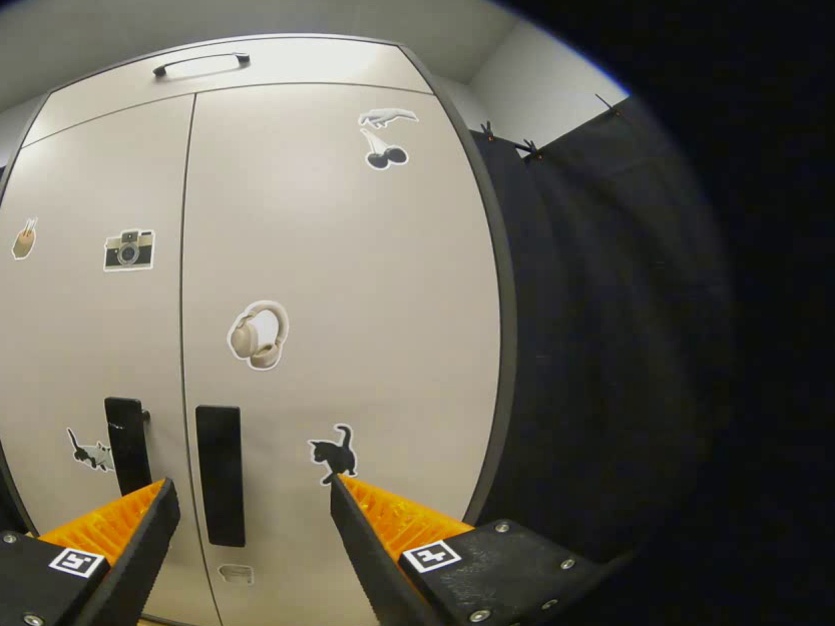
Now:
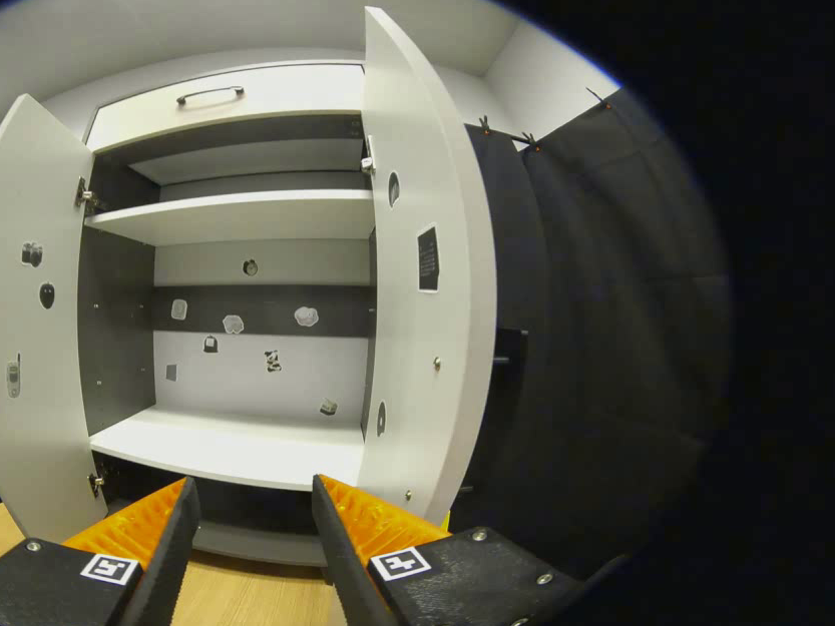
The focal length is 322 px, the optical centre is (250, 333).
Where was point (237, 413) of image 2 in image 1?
hidden
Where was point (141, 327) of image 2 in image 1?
hidden
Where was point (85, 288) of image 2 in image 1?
hidden
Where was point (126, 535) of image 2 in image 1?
on the gripper
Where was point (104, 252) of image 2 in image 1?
hidden
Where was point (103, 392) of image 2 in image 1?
hidden
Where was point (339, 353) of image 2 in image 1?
hidden
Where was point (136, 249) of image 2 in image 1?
hidden
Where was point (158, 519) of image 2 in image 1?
on the gripper
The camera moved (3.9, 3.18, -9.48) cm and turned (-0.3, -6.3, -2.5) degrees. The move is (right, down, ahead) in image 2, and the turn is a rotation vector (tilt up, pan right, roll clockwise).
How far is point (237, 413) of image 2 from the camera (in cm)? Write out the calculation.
Match in image 1: hidden, so can't triangulate
Depth by eye ≈ 59.1 cm
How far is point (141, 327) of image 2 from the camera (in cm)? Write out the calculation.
Match in image 1: hidden, so can't triangulate
Depth by eye ≈ 59.3 cm
